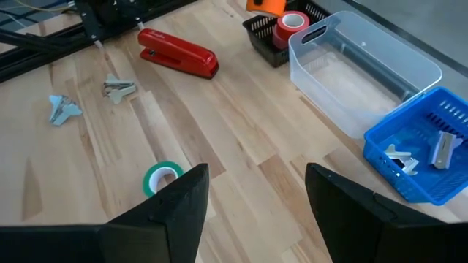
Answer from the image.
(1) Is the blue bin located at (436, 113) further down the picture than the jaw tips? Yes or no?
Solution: no
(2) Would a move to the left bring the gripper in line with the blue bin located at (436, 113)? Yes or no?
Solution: no
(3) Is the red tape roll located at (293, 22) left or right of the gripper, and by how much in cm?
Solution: right: 9.9
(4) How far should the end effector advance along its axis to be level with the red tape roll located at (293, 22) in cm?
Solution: 42.1
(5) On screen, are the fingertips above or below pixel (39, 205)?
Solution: above
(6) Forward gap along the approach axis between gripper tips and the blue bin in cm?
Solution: 25.1
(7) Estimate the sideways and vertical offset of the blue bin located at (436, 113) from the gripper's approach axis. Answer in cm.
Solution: right: 29.3, down: 4.4
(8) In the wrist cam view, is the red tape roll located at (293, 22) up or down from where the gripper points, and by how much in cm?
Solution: up: 9.6
